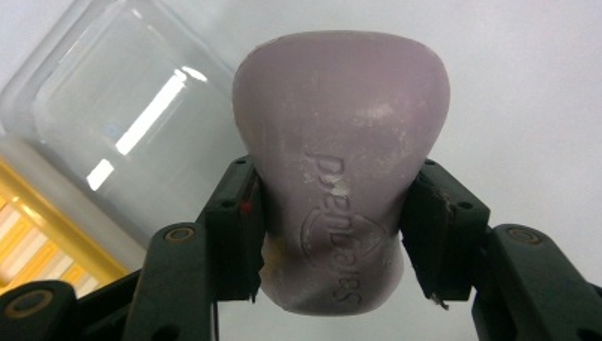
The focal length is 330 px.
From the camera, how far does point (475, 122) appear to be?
16.4 cm

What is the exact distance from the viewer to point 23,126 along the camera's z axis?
166 millimetres

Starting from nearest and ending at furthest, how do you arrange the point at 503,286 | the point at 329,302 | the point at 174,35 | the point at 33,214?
the point at 503,286 → the point at 329,302 → the point at 33,214 → the point at 174,35

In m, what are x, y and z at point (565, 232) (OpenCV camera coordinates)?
(0.139, 0.032, 0.170)

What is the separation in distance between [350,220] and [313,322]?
12.6cm

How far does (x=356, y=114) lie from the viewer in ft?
0.220

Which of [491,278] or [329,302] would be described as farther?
[329,302]

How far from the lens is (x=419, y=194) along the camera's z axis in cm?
8.3

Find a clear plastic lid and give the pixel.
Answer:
(125,117)

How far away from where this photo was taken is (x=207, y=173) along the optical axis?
16.8 cm

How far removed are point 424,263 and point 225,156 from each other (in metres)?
0.115

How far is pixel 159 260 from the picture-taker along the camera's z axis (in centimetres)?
6.2

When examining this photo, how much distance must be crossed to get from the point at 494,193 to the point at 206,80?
158mm

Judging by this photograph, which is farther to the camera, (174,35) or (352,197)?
(174,35)

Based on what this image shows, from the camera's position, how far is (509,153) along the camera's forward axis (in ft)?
0.542

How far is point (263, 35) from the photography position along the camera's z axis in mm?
160

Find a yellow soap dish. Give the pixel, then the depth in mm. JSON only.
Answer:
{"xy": [35, 244], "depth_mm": 165}

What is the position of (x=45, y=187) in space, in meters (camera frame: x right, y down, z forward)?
(-0.115, 0.007, 0.146)
